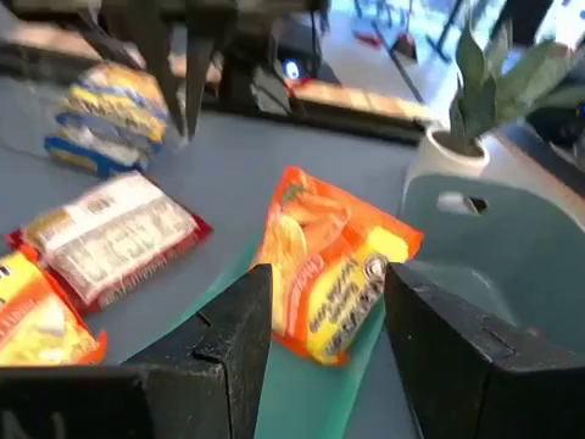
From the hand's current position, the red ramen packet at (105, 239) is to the left.
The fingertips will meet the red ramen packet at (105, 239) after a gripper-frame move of 0.177 m to the left, 0.082 m down and 0.214 m forward.
